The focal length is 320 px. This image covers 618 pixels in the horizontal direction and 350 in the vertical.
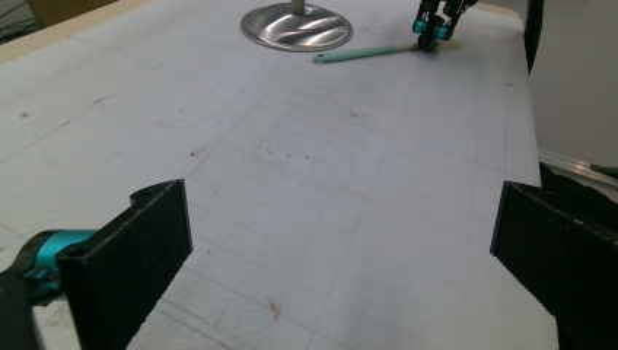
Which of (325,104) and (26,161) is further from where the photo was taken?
(325,104)

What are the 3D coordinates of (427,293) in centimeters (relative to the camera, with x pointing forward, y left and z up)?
(18.4, -6.9, -7.0)

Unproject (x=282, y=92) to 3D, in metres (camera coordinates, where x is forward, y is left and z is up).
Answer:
(0.313, 0.027, 0.081)

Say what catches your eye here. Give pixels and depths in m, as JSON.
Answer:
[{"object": "spatula", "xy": [365, 51], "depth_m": 0.378}]

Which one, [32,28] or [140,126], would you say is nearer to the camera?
[140,126]

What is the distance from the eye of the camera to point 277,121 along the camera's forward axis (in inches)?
11.12

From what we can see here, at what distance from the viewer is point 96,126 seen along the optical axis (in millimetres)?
261

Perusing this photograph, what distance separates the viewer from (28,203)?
0.677ft

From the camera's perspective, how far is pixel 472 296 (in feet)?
0.606

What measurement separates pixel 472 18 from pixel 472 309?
480 mm

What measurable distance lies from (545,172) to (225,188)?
0.434 m

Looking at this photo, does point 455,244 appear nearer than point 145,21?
Yes

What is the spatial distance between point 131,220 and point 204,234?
0.138 m

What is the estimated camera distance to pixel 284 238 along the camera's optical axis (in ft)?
0.666

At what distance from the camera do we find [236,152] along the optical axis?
252 millimetres

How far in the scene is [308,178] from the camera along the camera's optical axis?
0.785 ft

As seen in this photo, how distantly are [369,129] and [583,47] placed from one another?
1179 millimetres

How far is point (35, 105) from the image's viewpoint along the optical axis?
27.4 centimetres
